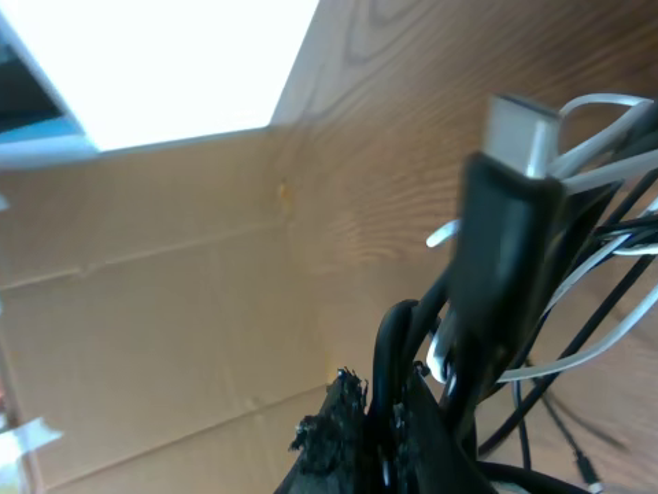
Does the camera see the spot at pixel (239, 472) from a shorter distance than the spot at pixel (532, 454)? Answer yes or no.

no

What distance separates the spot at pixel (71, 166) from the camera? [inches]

36.3 in

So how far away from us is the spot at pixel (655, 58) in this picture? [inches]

8.0 in

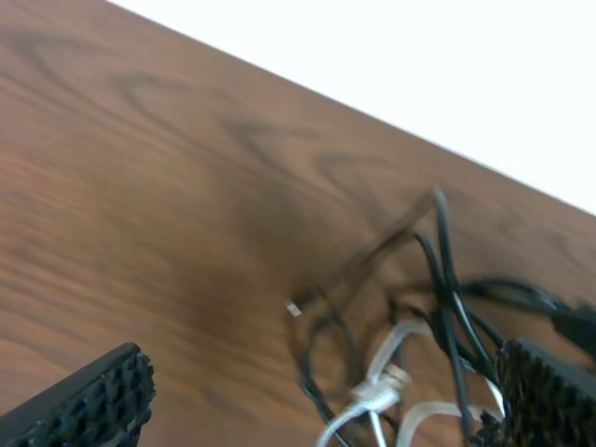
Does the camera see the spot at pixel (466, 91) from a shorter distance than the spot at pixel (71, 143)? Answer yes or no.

no

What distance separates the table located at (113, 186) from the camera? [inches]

13.1 in

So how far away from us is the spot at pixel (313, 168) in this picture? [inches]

16.4 in

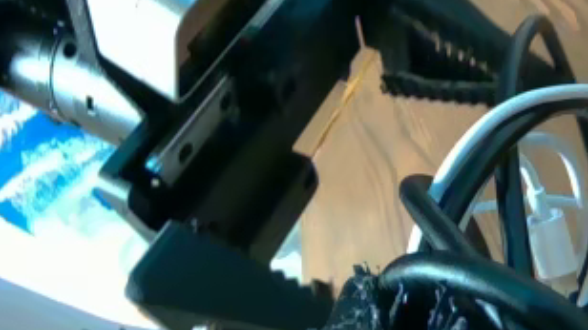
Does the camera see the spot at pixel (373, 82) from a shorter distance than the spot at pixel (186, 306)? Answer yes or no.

no

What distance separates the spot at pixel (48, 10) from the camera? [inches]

8.5 in

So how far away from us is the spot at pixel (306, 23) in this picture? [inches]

7.4 in

